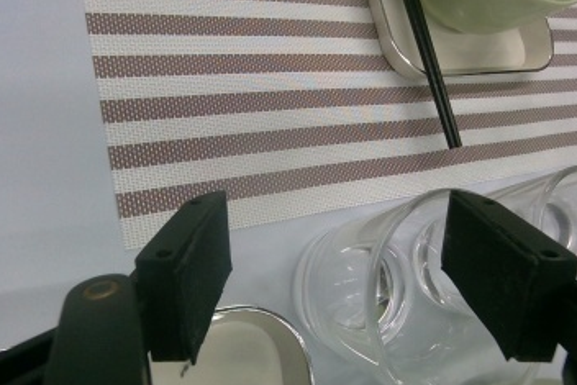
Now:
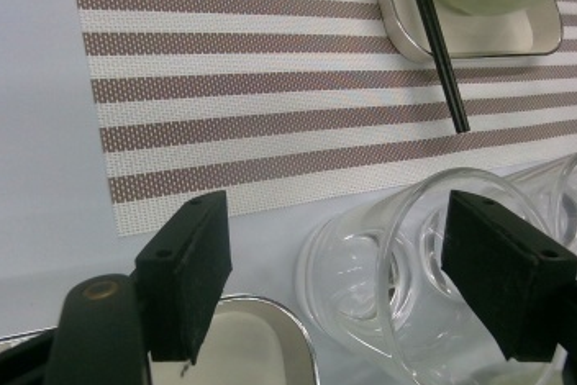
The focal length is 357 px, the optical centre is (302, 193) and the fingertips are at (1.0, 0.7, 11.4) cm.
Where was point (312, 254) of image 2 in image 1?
[309, 266]
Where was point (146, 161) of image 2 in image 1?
[151, 177]
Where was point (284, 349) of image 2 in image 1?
[281, 357]
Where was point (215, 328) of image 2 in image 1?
[215, 336]
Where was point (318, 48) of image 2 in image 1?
[316, 67]
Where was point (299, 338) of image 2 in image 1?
[296, 347]
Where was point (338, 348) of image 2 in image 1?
[333, 356]
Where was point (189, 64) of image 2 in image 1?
[192, 85]
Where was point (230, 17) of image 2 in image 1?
[231, 38]
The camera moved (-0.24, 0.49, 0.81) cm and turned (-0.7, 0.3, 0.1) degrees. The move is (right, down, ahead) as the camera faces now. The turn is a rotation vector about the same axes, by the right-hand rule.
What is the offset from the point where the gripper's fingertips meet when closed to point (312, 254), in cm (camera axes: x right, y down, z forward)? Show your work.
Same point in image 1: (309, 266)
Lens distortion: small
Corrected for the turn = (309, 266) rotated by (0.7, -0.3, -0.1) degrees = (307, 261)
Shift in y = 261 - 254 = 7 px, too small to triangulate
Estimated depth ≈ 17.9 cm
Right of the camera = (x - centre x) × depth / focal length = (312 - 302) × 17.9 / 357 = 0.5 cm
Down from the camera = (y - centre y) × depth / focal length = (254 - 193) × 17.9 / 357 = 3.1 cm
Offset = (right, down, depth) - fingertips = (0.5, 3.1, 17.9) - (1.0, 0.7, 11.4) = (-0.5, 2.4, 6.5) cm
Would the fingertips close on that exact spot? no
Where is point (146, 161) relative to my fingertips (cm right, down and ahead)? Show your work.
Same point in image 1: (151, 177)
Lens distortion: small
Corrected for the turn = (151, 177) rotated by (0.7, -0.3, -0.1) degrees = (149, 173)
Shift in y = 173 - 161 = 12 px
Pixels from centre = 173 - 193 = -20 px
Depth = (focal length × move down - pixels from centre × move ahead) / shift = (357 × 0.49 - (-20) × 0.81) / 12 = (174.93 - (-16.2)) / 12 = 191.13 / 12 = 15.9 cm
Right of the camera = (x - centre x) × depth / focal length = (146 - 302) × 15.9 / 357 = -6.9 cm
Down from the camera = (y - centre y) × depth / focal length = (161 - 193) × 15.9 / 357 = -1.4 cm
Offset = (right, down, depth) - fingertips = (-6.9, -1.4, 15.9) - (1.0, 0.7, 11.4) = (-7.9, -2.1, 4.5) cm
Would the fingertips close on that exact spot? no
